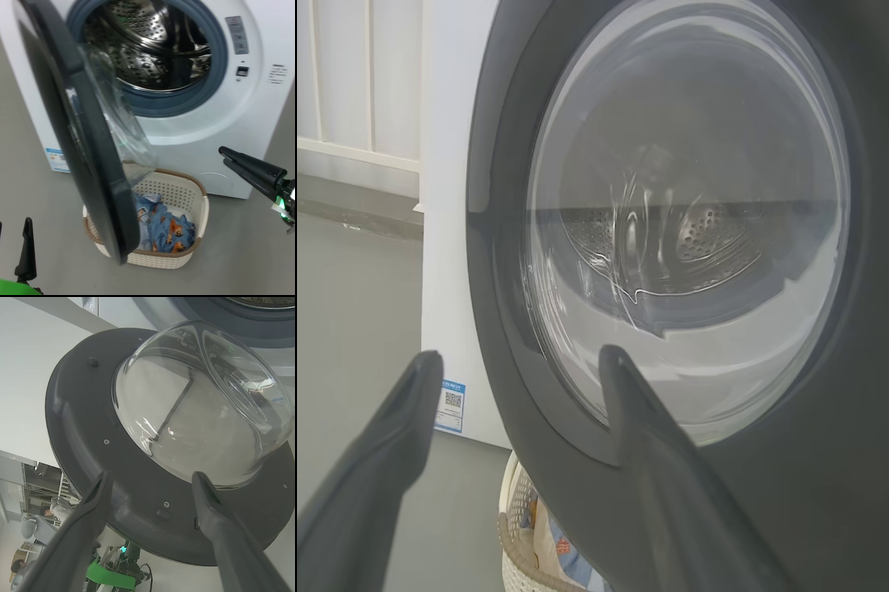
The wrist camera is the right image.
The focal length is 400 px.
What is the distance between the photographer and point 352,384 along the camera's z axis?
70.9cm

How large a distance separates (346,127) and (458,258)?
1154 millimetres

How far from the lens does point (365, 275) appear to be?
1.073 m

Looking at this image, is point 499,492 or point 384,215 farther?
point 384,215

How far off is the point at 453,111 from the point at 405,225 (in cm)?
103.4

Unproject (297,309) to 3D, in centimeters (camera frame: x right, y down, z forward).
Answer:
(-70.2, 3.1, 86.8)

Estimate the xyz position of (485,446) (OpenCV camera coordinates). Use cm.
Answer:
(-18.3, 26.0, 66.4)

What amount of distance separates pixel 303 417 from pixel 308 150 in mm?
1249

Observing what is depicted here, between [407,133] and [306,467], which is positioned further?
[407,133]

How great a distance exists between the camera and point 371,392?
0.702 metres

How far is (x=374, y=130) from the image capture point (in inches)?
51.00

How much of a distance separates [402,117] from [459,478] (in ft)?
3.903

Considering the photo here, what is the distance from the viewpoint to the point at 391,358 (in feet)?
2.624

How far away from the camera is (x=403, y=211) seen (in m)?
1.382

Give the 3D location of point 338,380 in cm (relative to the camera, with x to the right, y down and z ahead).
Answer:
(-48.7, 16.3, 70.8)

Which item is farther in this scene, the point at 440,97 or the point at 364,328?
the point at 364,328

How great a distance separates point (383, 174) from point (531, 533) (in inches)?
54.91

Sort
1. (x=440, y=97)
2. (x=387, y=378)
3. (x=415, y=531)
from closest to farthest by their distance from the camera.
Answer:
(x=440, y=97) < (x=415, y=531) < (x=387, y=378)

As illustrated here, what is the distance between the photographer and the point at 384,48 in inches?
46.53

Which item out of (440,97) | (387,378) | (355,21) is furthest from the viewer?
(355,21)

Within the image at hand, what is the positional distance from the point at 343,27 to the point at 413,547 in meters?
1.431

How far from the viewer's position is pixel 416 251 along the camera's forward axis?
1.282 metres

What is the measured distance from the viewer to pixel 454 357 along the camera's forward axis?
569 millimetres
